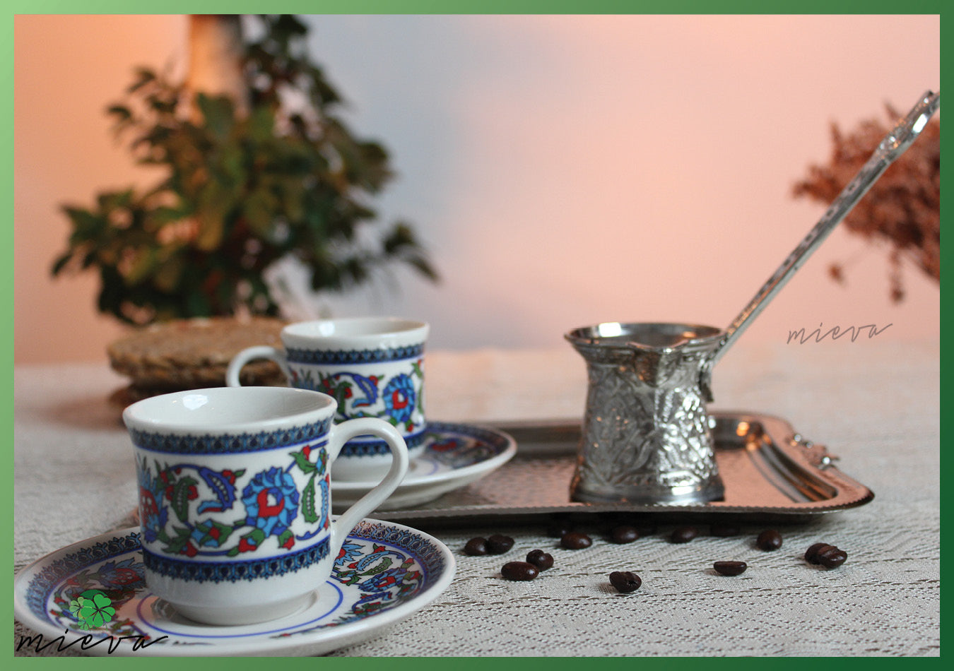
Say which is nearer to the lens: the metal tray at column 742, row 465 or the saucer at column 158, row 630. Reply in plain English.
Looking at the metal tray at column 742, row 465 and the saucer at column 158, row 630, the camera sits closer to the saucer.
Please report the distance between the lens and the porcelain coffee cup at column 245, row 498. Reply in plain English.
The porcelain coffee cup at column 245, row 498 has a depth from the camera of 36 cm.
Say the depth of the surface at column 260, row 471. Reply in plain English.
The estimated depth of the surface at column 260, row 471 from the camera is 36 cm.
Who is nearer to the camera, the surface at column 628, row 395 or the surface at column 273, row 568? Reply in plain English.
Between the surface at column 628, row 395 and the surface at column 273, row 568, the one that comes first in depth is the surface at column 273, row 568.
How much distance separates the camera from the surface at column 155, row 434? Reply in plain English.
The estimated depth of the surface at column 155, row 434 from the camera is 36 cm.
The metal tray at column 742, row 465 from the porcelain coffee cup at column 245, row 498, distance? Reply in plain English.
The straight-line distance between the metal tray at column 742, row 465 and the porcelain coffee cup at column 245, row 498 is 22 cm.
